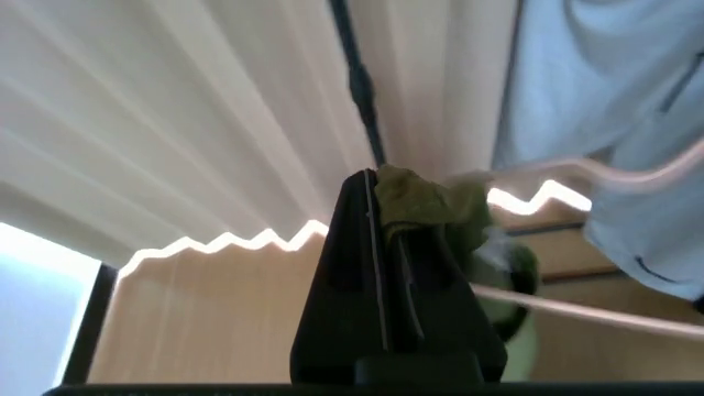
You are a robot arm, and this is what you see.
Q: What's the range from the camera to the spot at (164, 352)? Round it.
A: Close to 4ft.
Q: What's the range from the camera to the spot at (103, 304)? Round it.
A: Close to 5ft.
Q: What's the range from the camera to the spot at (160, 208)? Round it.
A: Close to 4ft.
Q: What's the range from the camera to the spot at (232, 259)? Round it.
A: Close to 5ft.
